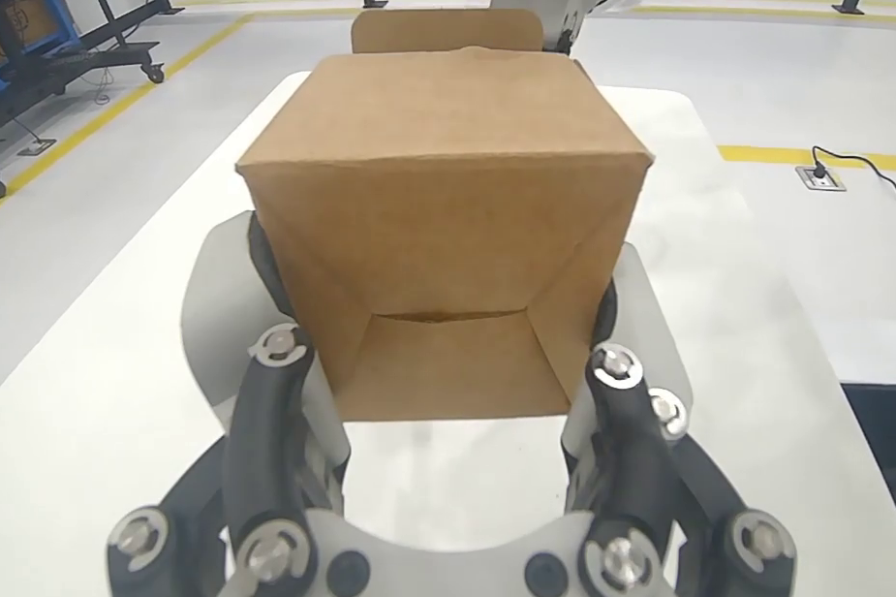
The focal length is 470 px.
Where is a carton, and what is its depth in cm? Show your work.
Location: (441, 213)
Edge pixels: (269, 240), (627, 227)
Apparent size = √((627 − 269)² + (240 − 227)²) = 358 px
Real size ≈ 7.4 cm
Depth = focal length × real size ÷ apparent size = 470 × 7.4 ÷ 358 = 9.7 cm
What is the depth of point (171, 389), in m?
0.32
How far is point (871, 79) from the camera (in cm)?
195.1
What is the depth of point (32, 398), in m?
0.31
